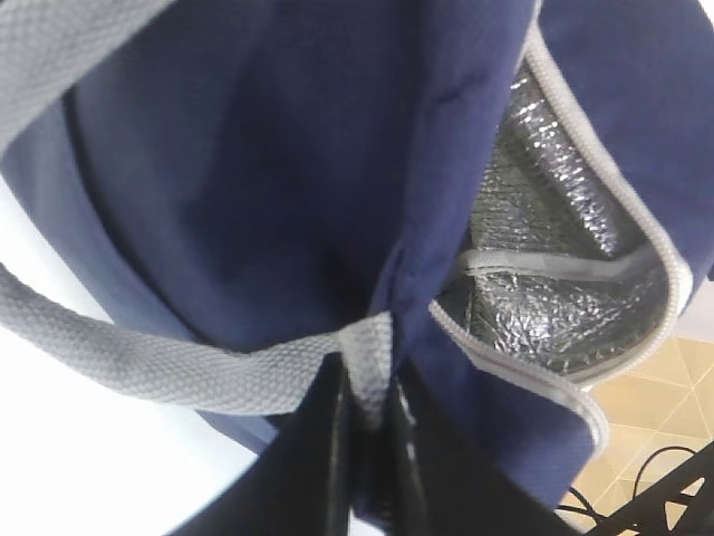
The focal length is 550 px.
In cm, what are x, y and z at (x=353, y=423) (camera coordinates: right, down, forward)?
(-0.1, 2.8, 8.7)

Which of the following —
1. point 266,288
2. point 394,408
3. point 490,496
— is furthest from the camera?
point 266,288

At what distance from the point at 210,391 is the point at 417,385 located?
0.048 meters

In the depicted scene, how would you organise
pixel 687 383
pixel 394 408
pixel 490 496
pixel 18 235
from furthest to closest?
pixel 687 383, pixel 18 235, pixel 394 408, pixel 490 496

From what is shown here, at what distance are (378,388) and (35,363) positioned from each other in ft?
0.681

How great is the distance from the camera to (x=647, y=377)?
1.579 meters

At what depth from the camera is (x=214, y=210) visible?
14.7 centimetres

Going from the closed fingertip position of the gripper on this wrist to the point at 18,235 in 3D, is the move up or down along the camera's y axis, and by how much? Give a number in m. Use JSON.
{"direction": "up", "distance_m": 0.038}

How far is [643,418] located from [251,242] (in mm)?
1729

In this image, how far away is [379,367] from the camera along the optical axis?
0.345 feet

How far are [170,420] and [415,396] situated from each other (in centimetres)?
21.2

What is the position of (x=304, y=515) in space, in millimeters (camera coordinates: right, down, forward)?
(-6, 31, 64)

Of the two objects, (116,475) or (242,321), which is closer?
(242,321)

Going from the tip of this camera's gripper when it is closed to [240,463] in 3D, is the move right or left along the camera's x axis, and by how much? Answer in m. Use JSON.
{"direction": "left", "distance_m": 0.064}

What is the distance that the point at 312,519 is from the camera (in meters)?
0.063

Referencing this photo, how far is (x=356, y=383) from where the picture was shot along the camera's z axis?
0.338 feet

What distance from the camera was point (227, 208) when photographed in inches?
5.79

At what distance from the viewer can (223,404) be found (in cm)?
12.0

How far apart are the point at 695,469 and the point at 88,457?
535 millimetres

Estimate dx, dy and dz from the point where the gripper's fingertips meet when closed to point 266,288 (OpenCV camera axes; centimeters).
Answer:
(-2.6, -2.1, 2.5)

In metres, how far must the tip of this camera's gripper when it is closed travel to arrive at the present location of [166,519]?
0.208

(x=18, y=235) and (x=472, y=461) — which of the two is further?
(x=18, y=235)

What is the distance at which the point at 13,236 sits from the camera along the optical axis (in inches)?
9.47

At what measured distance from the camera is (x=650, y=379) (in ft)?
5.197

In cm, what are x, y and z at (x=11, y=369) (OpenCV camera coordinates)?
(-15.0, 5.2, 24.1)

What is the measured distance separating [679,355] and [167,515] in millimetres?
1724

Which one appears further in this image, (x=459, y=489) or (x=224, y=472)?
(x=224, y=472)
